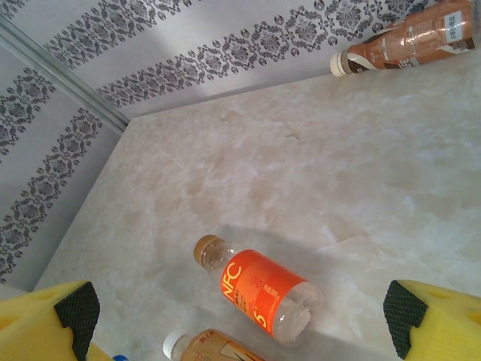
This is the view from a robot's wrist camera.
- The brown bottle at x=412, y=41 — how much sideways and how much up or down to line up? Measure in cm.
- For the TCP to aim directly at the brown bottle at x=412, y=41, the required in-plane correction is 19.4 centimeters to the right and 7.3 centimeters up.
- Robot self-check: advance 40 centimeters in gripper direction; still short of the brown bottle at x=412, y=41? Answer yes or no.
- No
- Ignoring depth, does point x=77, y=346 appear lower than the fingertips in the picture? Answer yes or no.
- Yes.
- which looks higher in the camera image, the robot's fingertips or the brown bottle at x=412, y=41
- The brown bottle at x=412, y=41 is higher in the camera image.
